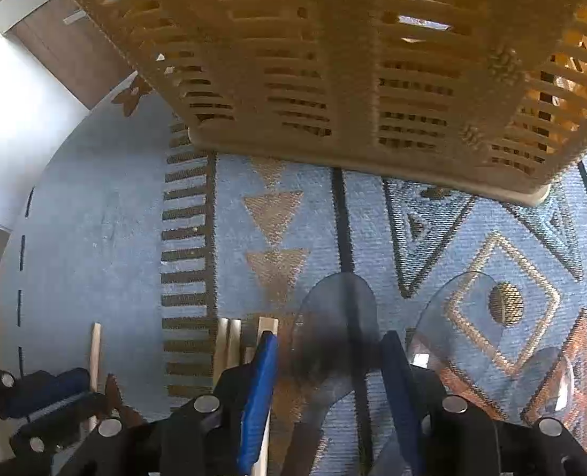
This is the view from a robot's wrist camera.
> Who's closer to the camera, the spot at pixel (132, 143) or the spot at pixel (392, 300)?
spot at pixel (392, 300)
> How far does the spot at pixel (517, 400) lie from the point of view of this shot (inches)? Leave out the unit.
4.0
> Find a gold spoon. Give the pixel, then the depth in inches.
no gold spoon visible
